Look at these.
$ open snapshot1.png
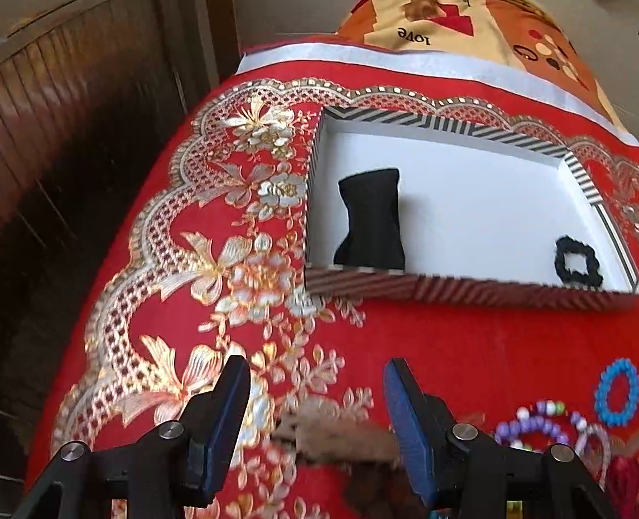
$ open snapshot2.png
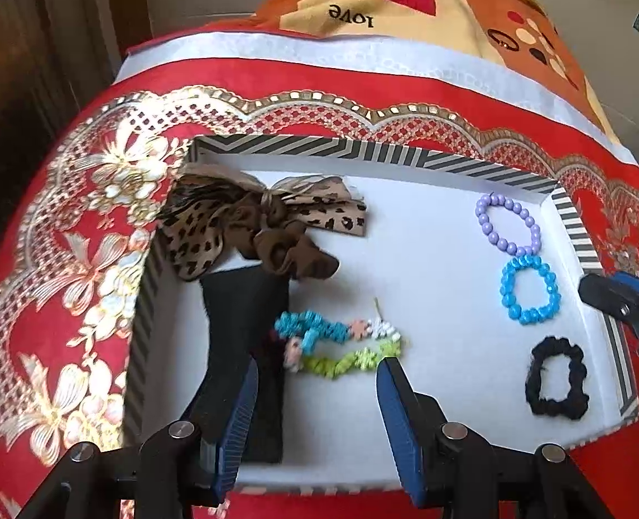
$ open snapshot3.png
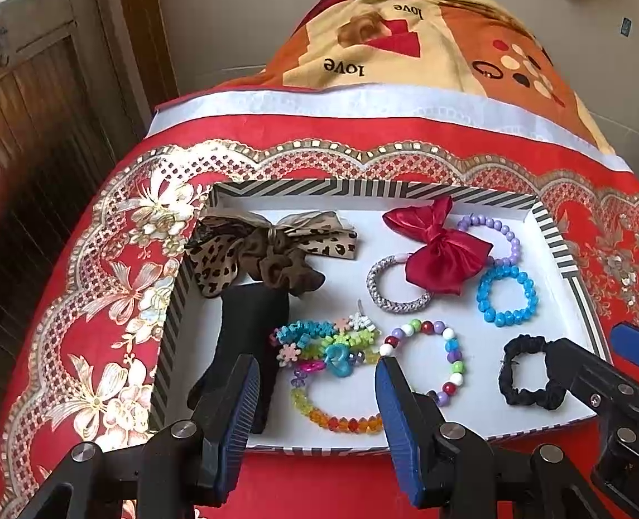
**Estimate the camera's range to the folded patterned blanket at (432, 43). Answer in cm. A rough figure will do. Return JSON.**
{"estimate_cm": 40}

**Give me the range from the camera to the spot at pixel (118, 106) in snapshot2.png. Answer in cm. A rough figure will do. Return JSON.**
{"estimate_cm": 27}

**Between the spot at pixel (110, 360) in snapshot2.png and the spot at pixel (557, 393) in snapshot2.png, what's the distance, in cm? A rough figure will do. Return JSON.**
{"estimate_cm": 30}

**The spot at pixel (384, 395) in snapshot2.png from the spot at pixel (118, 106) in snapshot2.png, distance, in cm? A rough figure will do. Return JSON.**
{"estimate_cm": 34}

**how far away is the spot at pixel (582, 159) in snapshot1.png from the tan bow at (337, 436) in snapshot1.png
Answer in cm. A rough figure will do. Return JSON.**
{"estimate_cm": 50}

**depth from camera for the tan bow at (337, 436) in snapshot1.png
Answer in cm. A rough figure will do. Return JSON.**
{"estimate_cm": 16}

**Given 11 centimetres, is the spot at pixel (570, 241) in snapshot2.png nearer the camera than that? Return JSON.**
{"estimate": false}

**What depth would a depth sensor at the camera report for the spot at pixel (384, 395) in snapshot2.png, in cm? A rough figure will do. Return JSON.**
{"estimate_cm": 11}

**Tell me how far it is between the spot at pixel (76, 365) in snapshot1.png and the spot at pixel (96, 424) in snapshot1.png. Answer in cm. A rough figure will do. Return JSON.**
{"estimate_cm": 5}

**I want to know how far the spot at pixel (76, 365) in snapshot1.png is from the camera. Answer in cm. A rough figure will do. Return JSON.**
{"estimate_cm": 21}

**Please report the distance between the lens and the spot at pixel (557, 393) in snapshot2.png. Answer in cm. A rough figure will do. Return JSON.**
{"estimate_cm": 19}

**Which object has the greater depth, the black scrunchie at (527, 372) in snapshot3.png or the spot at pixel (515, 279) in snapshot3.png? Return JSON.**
{"estimate": "spot at pixel (515, 279) in snapshot3.png"}

